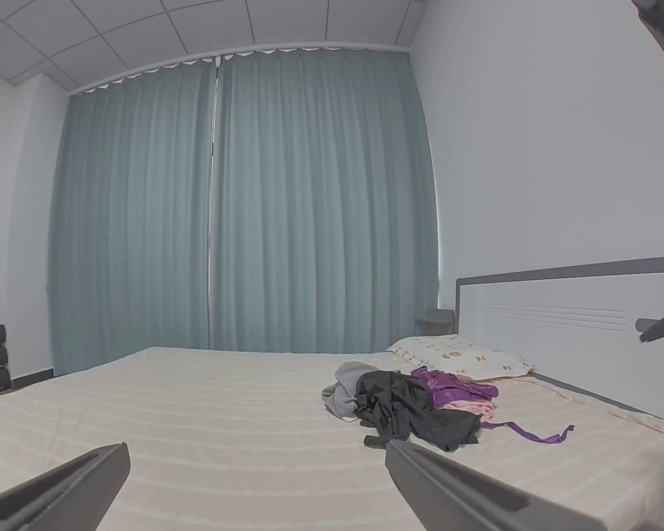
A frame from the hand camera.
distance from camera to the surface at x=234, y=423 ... 0.60 metres
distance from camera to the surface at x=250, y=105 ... 2.06 metres
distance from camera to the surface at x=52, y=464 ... 0.26 metres
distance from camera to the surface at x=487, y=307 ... 1.45 metres
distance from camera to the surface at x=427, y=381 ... 0.80 metres
